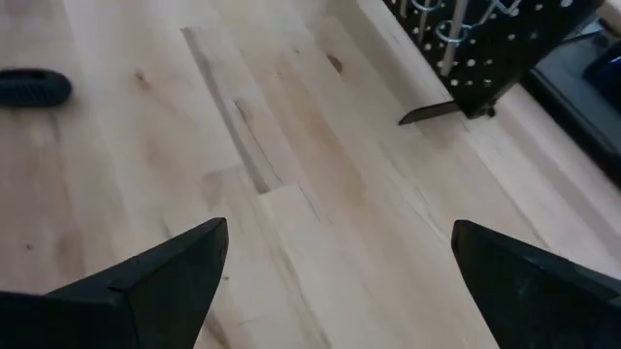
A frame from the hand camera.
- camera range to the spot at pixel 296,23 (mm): 347
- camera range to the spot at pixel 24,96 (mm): 224
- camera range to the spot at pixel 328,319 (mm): 211
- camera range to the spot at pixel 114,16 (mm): 295
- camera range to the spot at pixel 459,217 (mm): 273
